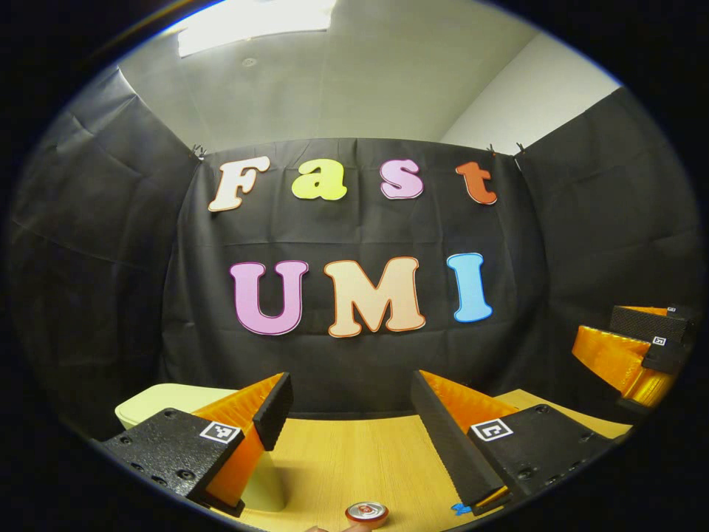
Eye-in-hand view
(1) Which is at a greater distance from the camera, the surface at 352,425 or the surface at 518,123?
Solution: surface at 518,123
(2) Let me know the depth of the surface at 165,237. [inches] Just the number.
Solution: 29.2
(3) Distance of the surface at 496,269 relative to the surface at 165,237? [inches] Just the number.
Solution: 53.2
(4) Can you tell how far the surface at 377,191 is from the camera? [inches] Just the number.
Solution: 34.7
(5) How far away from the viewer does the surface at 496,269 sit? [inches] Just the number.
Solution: 30.5
